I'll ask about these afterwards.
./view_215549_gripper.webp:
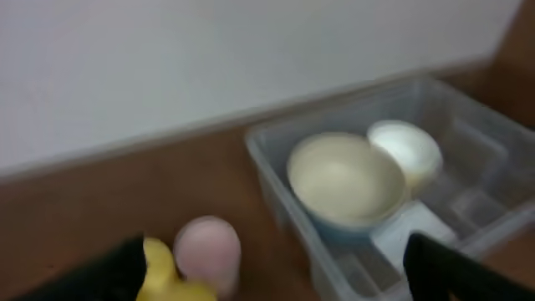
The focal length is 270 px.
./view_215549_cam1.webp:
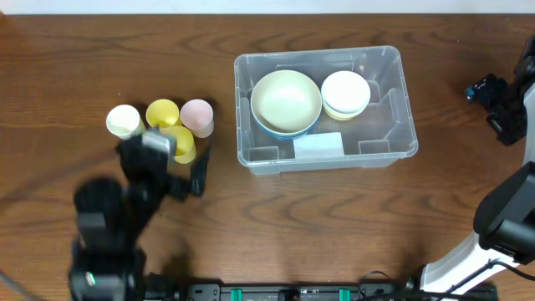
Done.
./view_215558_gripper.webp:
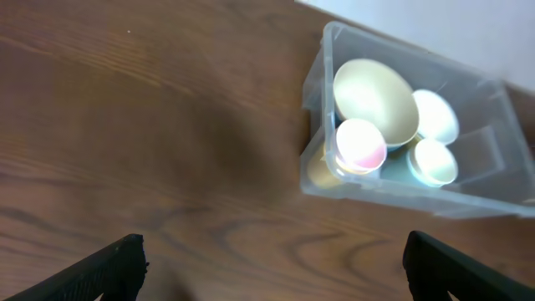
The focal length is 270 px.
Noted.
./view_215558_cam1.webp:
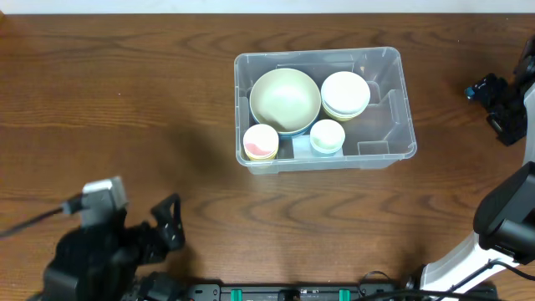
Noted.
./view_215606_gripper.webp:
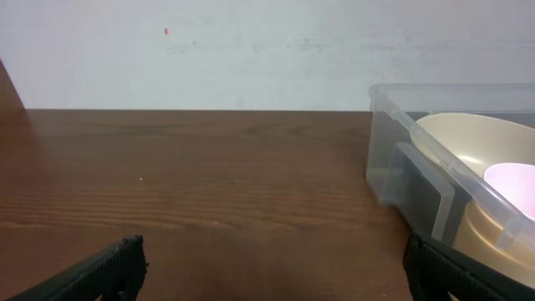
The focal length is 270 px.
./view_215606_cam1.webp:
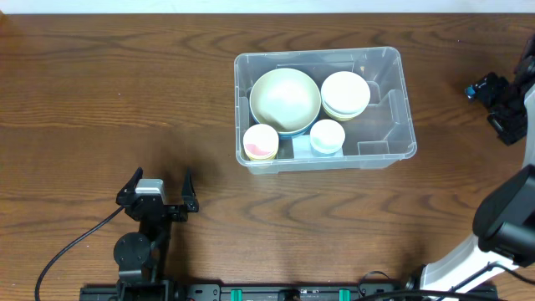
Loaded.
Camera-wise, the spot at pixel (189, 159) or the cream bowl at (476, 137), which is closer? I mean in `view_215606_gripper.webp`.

the cream bowl at (476, 137)

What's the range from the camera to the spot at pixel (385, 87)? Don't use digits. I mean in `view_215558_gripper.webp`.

fifty centimetres

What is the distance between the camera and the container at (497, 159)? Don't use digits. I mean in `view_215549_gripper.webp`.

forty-three centimetres

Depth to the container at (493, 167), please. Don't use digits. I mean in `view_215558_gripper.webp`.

fifty centimetres

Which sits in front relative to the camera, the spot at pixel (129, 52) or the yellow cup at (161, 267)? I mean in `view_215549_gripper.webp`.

the yellow cup at (161, 267)

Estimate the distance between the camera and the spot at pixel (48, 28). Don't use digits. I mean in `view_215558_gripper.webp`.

forty-four centimetres

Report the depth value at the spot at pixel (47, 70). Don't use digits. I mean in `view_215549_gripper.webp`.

forty-four centimetres

